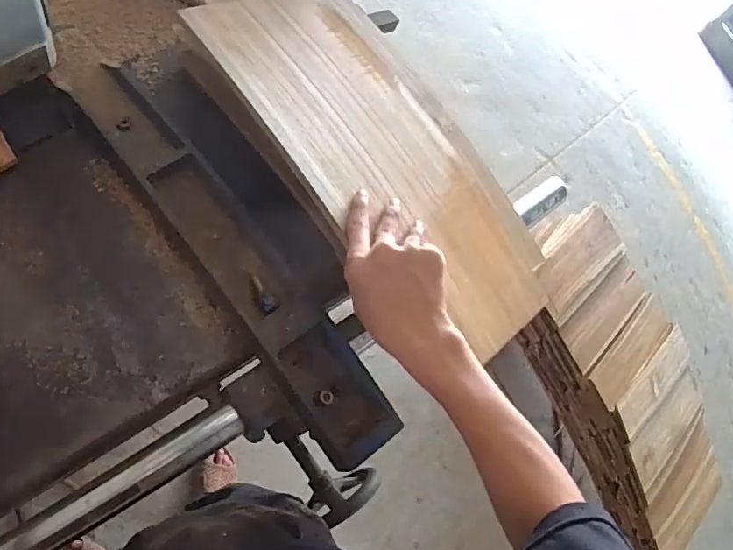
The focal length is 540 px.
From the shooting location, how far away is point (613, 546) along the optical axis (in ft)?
1.02

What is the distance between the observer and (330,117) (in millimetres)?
585

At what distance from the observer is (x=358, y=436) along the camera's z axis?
58.9cm

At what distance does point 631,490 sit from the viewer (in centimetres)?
151.6

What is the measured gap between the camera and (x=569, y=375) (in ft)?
5.11

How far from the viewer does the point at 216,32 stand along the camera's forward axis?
0.57 m

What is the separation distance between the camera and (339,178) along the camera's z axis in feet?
1.80
